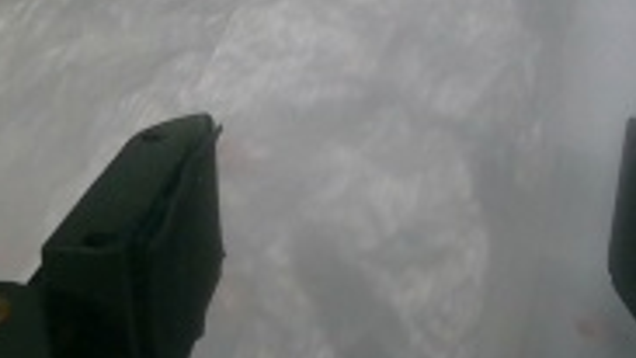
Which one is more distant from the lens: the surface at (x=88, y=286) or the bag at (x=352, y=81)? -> The bag at (x=352, y=81).
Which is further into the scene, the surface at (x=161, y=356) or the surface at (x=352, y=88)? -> The surface at (x=352, y=88).
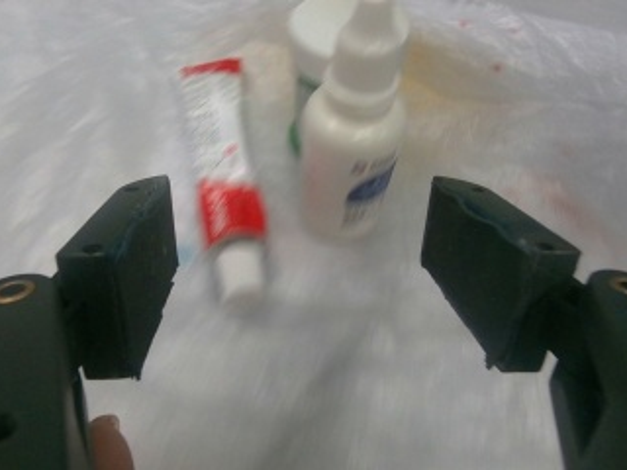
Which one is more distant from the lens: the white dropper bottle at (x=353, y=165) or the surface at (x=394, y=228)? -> The surface at (x=394, y=228).
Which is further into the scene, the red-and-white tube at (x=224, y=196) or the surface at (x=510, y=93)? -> The surface at (x=510, y=93).
